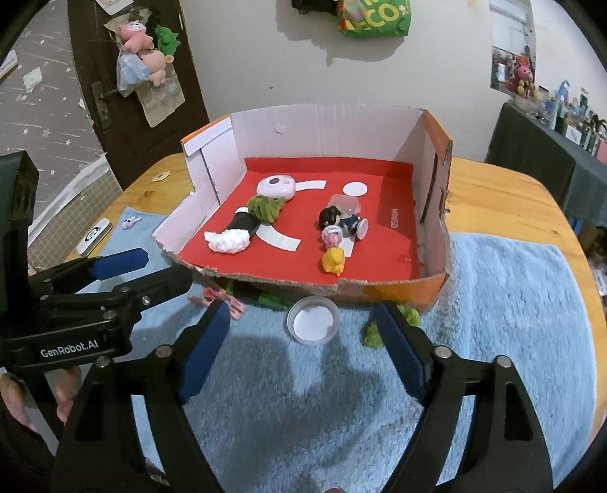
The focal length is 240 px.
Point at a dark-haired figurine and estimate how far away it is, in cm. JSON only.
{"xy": [357, 226], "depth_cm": 22.2}
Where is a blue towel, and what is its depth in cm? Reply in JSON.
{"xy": [285, 416], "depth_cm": 13.1}
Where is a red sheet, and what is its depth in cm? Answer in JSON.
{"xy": [386, 255], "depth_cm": 21.1}
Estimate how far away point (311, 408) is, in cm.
13.4
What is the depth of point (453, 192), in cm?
28.4
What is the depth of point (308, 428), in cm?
12.3
